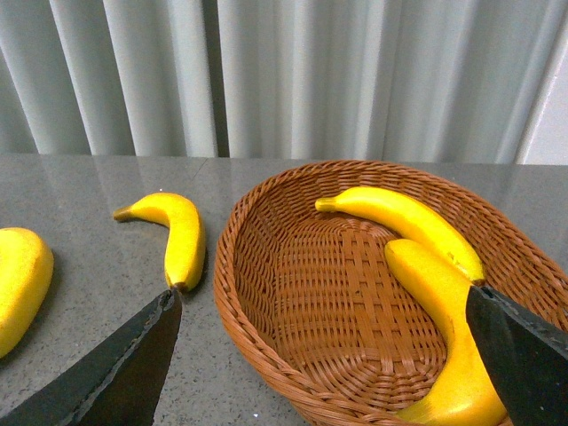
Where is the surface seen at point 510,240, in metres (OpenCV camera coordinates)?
(0.194, 0.020, 0.302)

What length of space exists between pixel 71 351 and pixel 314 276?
0.21 metres

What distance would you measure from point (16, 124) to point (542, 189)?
2.986 ft

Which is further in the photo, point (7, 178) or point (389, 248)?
point (7, 178)

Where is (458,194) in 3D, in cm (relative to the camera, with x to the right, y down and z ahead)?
(18.2, -2.4, 36.9)

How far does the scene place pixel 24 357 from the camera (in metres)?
0.27

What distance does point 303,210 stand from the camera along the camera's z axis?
0.42 meters

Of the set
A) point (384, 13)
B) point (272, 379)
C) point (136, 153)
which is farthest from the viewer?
point (136, 153)

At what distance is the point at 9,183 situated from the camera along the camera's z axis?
53.7 cm

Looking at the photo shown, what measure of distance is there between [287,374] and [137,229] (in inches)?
12.10

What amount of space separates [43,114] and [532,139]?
0.86 m

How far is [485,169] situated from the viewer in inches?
23.40

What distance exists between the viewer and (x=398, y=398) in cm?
23.2

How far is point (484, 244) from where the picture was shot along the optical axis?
1.077ft

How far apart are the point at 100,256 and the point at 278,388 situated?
28.1cm

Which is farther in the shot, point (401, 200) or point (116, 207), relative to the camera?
point (116, 207)

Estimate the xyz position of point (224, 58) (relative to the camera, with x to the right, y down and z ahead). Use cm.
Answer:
(-9.6, -25.4, 56.1)

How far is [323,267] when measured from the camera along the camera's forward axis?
13.54 inches

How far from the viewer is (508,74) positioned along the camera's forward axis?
56.6 centimetres

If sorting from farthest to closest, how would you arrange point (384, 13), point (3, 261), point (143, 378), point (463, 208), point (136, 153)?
point (136, 153), point (384, 13), point (463, 208), point (3, 261), point (143, 378)

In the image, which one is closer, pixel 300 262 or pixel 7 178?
pixel 300 262

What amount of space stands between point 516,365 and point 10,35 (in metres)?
0.76

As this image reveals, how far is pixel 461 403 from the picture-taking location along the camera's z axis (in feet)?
0.61
